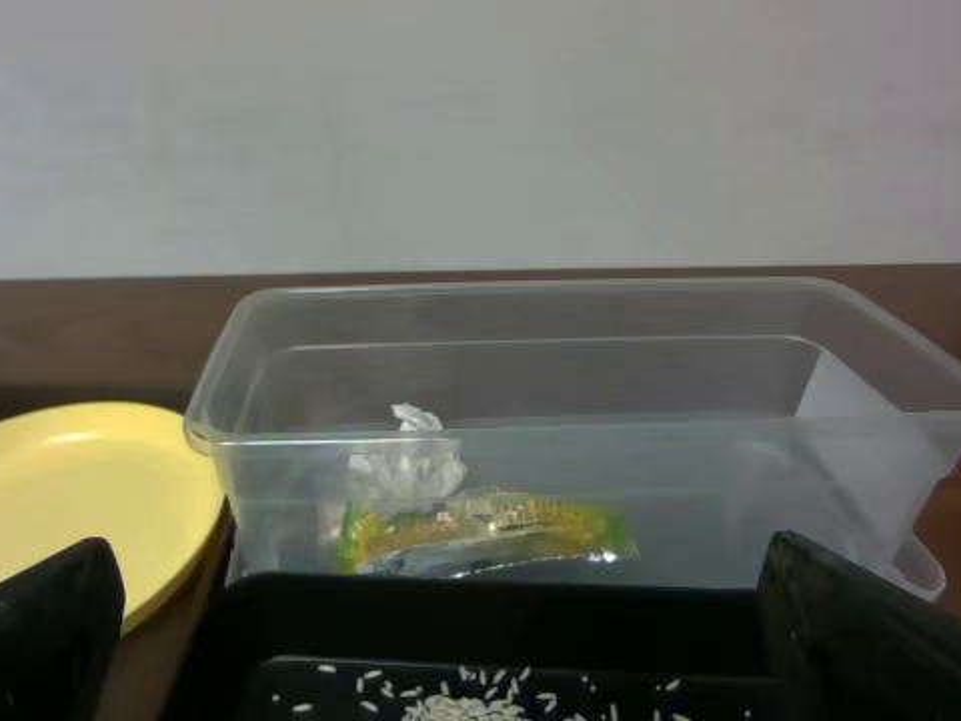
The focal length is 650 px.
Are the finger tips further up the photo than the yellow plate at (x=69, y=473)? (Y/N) N.
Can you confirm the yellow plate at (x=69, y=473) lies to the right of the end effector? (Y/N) N
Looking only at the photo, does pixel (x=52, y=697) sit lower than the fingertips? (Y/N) Y.
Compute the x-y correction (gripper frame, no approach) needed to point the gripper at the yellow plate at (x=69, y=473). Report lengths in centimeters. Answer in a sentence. The sideways and vertical offset from the gripper's axis to the yellow plate at (x=69, y=473) is 20.5 cm to the left and 14.1 cm down.
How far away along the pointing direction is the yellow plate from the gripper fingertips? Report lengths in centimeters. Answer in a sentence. In the gripper's forward direction, the gap from the tips to the yellow plate measures 23.3 cm.
